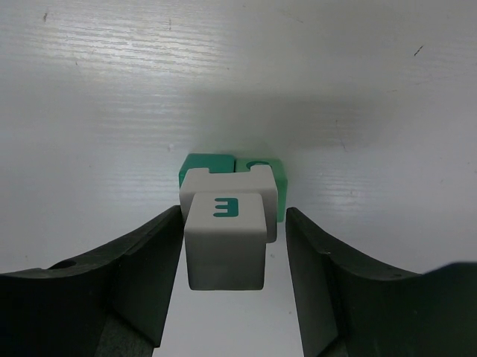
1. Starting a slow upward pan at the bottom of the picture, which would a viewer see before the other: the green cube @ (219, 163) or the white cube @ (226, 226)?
the white cube
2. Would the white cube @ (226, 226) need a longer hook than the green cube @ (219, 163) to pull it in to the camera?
no
